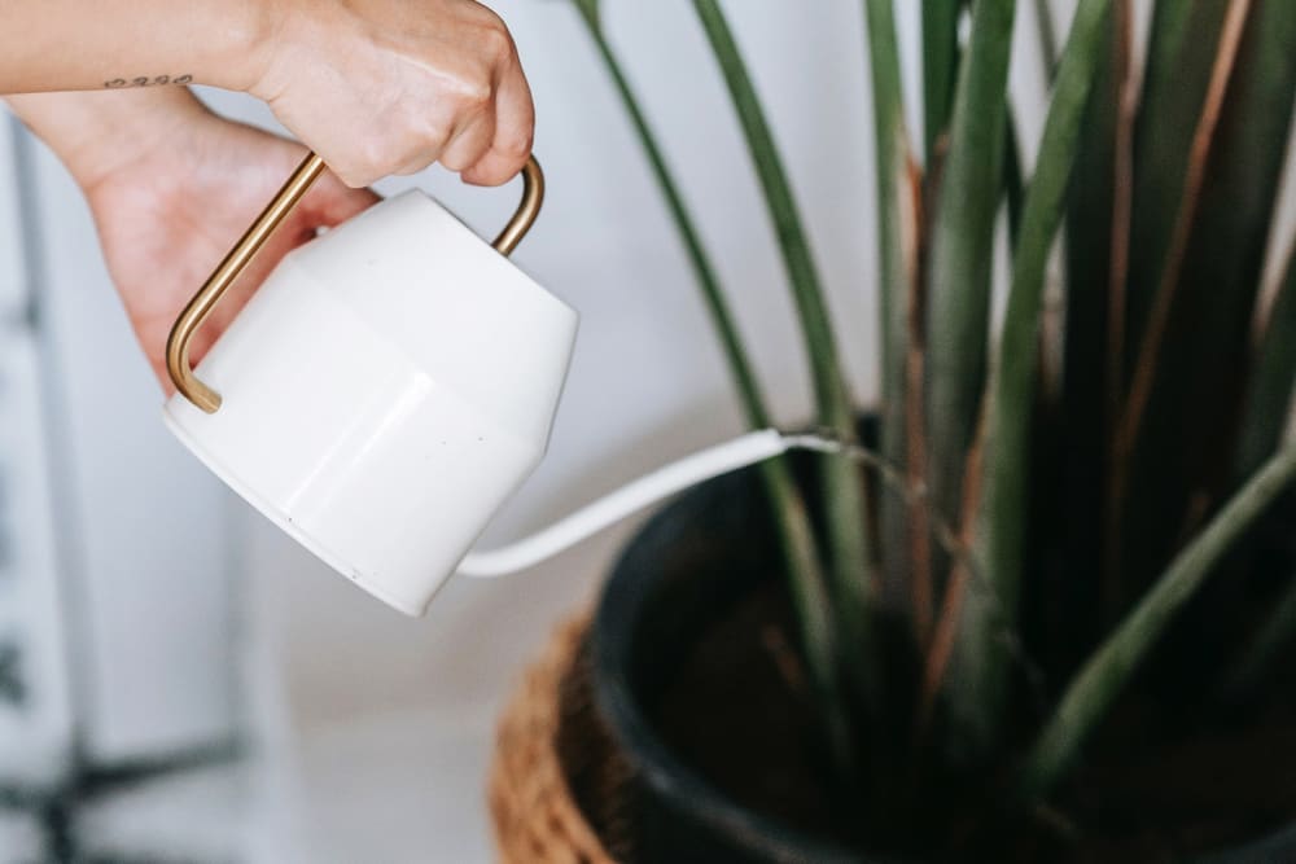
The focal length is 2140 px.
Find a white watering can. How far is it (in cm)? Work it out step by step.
Pixel: (397, 393)
Edges: (179, 320), (832, 444)
Size in pixels = √((832 - 179)² + (444 - 320)²) = 665 px
Actual size ≈ 25.0 cm
Distance from the camera = focal length × actual size / size in pixels = 2140 × 25.0 / 665 = 80.5 cm
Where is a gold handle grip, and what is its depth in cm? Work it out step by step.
Pixel: (259, 241)
Edges: (171, 327), (537, 163)
Size in pixels = √((537 - 171)² + (327 - 163)²) = 401 px
Actual size ≈ 15.3 cm
Distance from the camera = focal length × actual size / size in pixels = 2140 × 15.3 / 401 = 81.7 cm
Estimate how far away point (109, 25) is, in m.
0.76
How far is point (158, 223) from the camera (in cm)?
100.9
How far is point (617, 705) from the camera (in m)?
1.00
